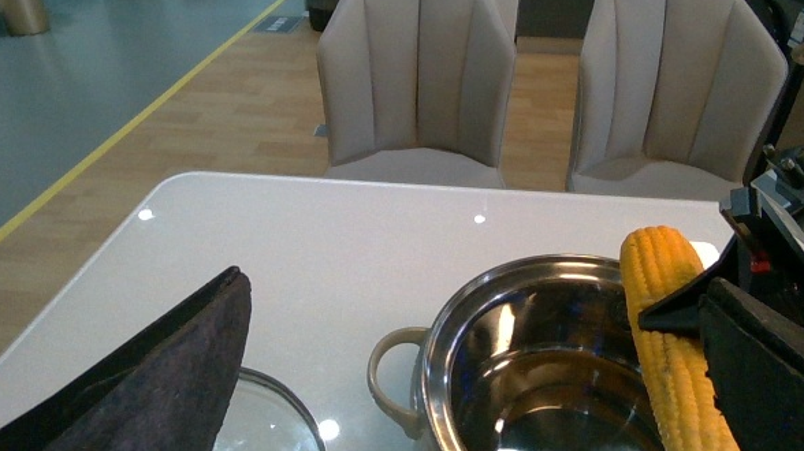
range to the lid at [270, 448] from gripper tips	0.419 m.
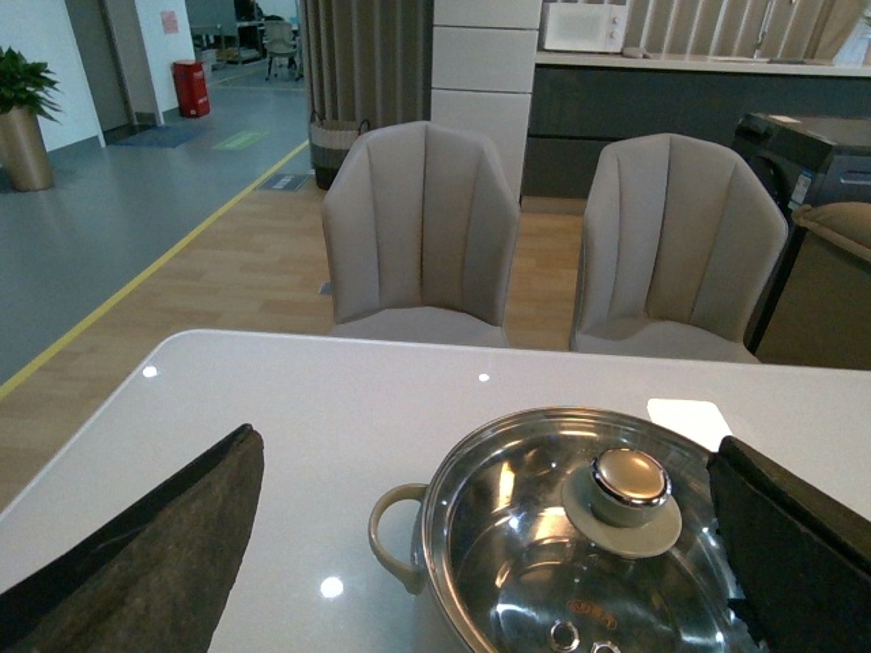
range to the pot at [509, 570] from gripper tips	0.365 m.
